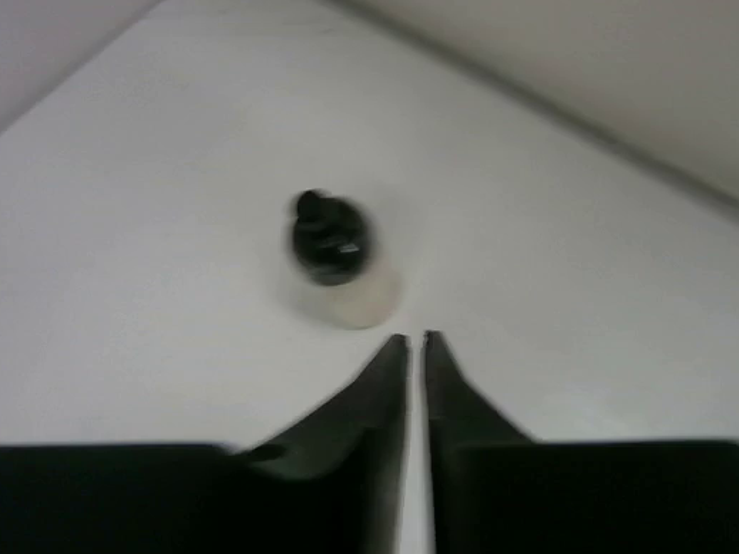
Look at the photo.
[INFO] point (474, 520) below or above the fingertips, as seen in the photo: below
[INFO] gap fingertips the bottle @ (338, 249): 21.0cm
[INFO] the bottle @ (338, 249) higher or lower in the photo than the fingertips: higher
